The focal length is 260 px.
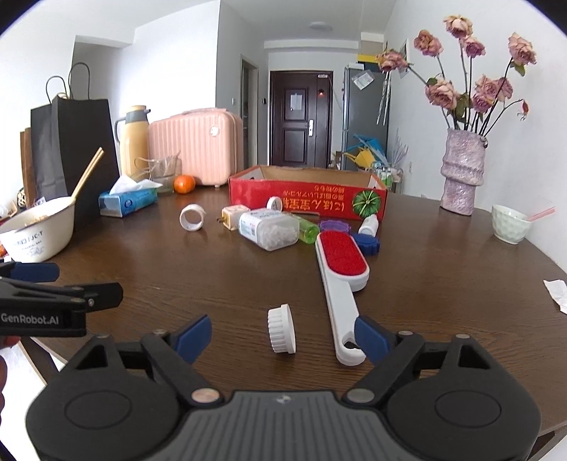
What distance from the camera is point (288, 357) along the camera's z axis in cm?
21.4

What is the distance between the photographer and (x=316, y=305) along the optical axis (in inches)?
11.00

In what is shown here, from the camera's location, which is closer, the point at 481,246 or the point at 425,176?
the point at 481,246

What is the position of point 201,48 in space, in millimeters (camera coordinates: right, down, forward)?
(-976, -2458, 2274)

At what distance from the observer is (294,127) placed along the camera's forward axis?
15.025ft

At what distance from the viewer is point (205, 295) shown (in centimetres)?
29.0

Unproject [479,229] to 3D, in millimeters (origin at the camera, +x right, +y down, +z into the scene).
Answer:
(486, -67, 525)

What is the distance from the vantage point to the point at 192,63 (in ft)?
7.79

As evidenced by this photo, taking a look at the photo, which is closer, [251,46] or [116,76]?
[116,76]

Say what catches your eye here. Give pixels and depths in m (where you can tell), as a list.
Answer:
- red cardboard box (308,197): 0.523 m
- white ribbed lid (282,329): 0.198 m
- red-and-white lint brush (342,280): 0.283 m
- clear pill box (269,231)
- small white bottle (369,224): 0.427 m
- white tape ring (192,218)

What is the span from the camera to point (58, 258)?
359mm

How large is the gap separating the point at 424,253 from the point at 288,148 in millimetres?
4852

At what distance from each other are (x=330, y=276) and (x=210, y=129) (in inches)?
24.74

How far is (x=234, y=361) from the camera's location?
8.13 inches

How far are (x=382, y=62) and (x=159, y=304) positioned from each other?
670 millimetres

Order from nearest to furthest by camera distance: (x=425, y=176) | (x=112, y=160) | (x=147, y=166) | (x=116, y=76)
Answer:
(x=112, y=160)
(x=147, y=166)
(x=425, y=176)
(x=116, y=76)

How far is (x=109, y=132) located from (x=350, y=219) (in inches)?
27.60

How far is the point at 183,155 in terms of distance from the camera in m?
0.74
